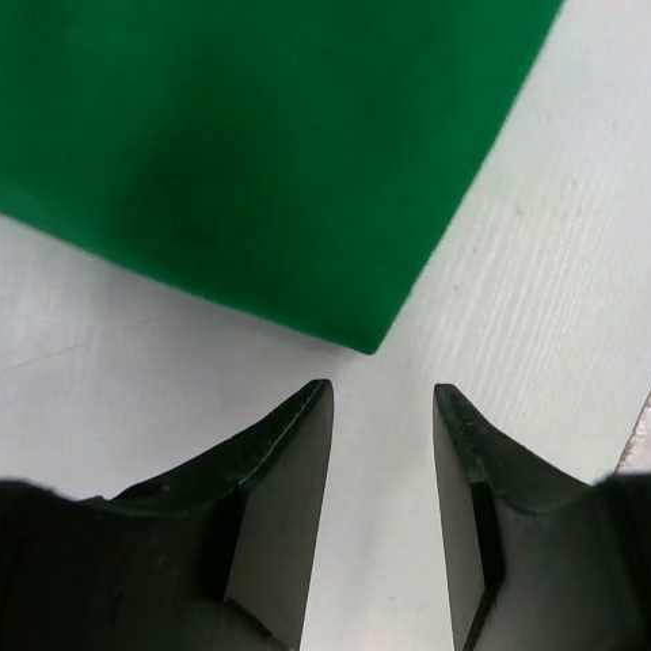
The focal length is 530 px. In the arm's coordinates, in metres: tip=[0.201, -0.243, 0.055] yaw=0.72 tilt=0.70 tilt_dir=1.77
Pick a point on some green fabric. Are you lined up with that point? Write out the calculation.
Green fabric: pixel (270, 156)
Spot straight below the gripper: (344, 354)
Gap right in the image ≈ -0.023 m
Gap up in the image ≈ 0.064 m
Image right, in the arm's axes = (cos(yaw), sin(yaw)) = (cos(0.72), sin(0.72)) = (0.752, 0.659)
Image up, in the arm's axes = (-sin(yaw), cos(yaw)) = (-0.659, 0.752)
Move = gap right × image right + gap up × image up = -0.023 × (0.752, 0.659) + 0.064 × (-0.659, 0.752) = (-0.059, 0.033) m
Target = tip + move = (0.201, -0.243) + (-0.059, 0.033) = (0.142, -0.210) m
Distance to move = √((-0.059)² + 0.033²) = 0.068 m
Lined up (within 0.02 m)? 0.068 ≥ 0.02, so no
